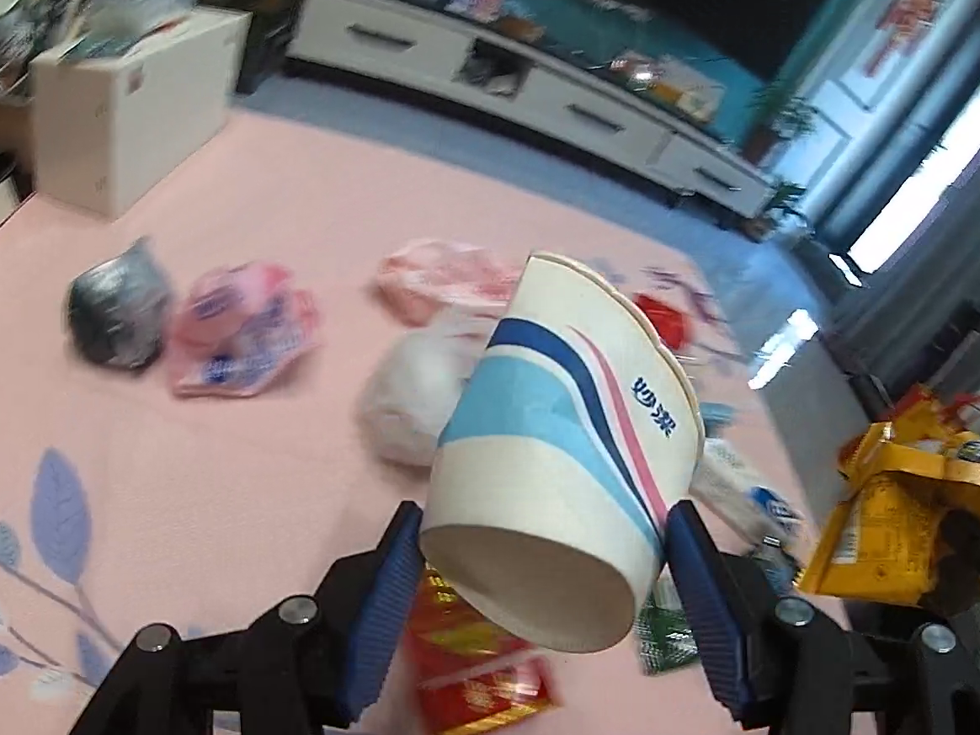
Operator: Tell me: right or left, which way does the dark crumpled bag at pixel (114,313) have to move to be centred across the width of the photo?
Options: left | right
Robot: right
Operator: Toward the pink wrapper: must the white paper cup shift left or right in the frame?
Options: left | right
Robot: left
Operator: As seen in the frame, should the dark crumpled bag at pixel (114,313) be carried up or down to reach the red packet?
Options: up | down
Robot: down
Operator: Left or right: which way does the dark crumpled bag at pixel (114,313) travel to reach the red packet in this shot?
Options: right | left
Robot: right
